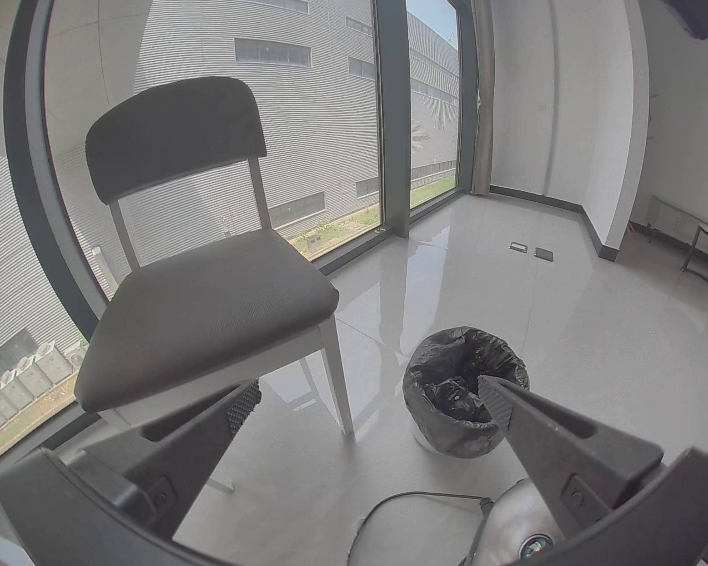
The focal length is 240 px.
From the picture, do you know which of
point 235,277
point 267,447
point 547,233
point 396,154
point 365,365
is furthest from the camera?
point 547,233

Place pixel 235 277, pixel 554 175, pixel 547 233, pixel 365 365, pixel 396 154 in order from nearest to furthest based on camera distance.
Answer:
pixel 235 277 < pixel 365 365 < pixel 396 154 < pixel 547 233 < pixel 554 175

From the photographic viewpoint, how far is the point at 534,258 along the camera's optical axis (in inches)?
45.91

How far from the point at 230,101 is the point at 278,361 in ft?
1.723

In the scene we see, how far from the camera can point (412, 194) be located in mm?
1669

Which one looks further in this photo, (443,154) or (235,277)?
(443,154)

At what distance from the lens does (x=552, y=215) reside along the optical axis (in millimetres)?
1777

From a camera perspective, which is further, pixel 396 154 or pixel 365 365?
pixel 396 154

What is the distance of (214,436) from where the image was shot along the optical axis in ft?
0.215

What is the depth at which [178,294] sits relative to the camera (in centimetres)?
31.6

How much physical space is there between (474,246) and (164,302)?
1465 millimetres

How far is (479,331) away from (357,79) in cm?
127.7

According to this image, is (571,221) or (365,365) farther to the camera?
(571,221)

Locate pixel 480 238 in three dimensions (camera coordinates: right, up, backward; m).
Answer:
(0.827, 0.286, -1.402)

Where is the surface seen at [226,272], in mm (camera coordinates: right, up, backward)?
(-211, 15, -363)

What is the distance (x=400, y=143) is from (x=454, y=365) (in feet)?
3.855

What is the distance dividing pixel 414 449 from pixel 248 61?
4.277ft

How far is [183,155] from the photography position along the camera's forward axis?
372mm

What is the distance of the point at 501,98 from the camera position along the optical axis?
5.891 ft

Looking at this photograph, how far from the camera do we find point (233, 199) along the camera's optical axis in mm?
766

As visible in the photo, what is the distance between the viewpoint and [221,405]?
0.072 meters

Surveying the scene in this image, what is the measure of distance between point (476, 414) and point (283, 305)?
399mm

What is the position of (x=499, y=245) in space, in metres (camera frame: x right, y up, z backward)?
(0.918, 0.231, -1.321)
